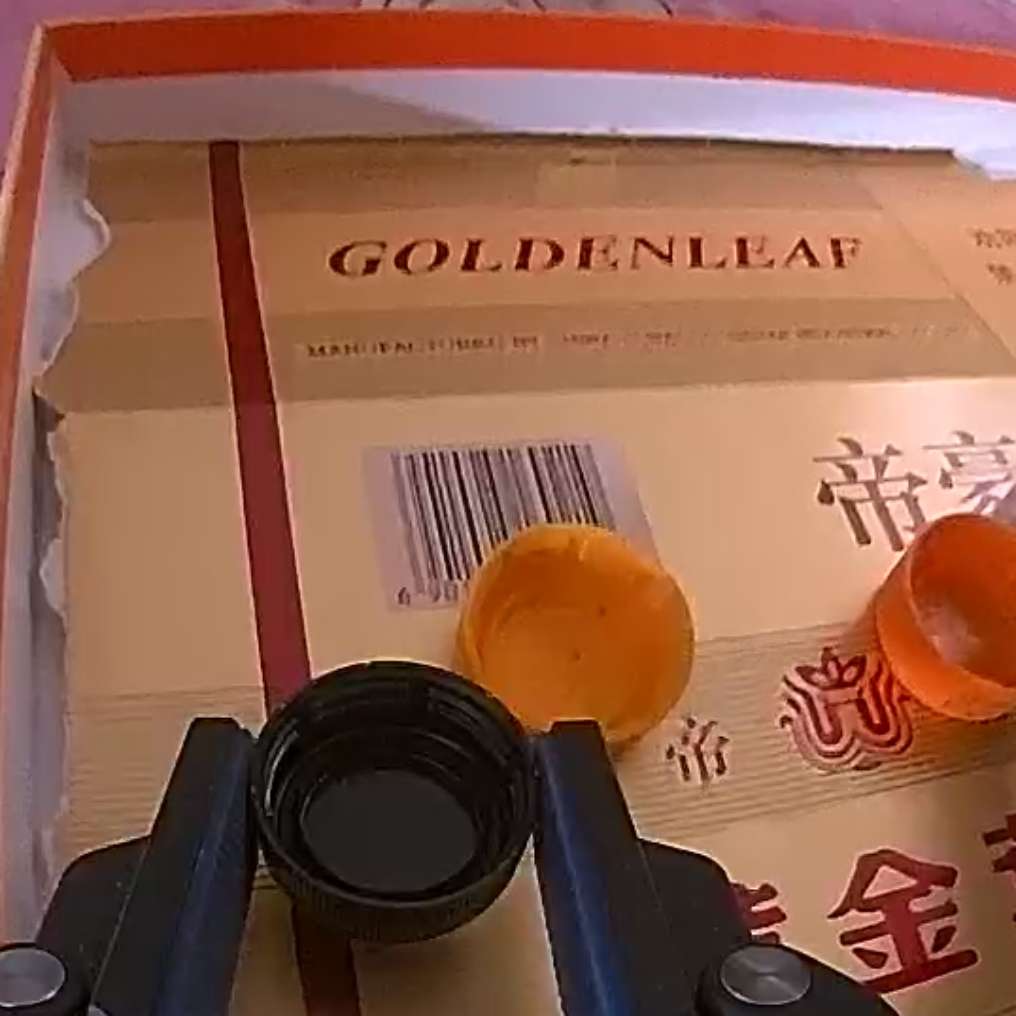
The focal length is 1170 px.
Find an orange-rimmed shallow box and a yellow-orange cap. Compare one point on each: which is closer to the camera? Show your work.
Orange-rimmed shallow box: pixel (335, 295), depth ~ 20.5 cm
Yellow-orange cap: pixel (576, 620), depth ~ 15.2 cm
Comparison: 15.2 < 20.5
Closer to the camera: yellow-orange cap
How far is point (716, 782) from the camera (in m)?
0.147
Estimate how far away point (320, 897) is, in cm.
11.1
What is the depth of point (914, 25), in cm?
34.0
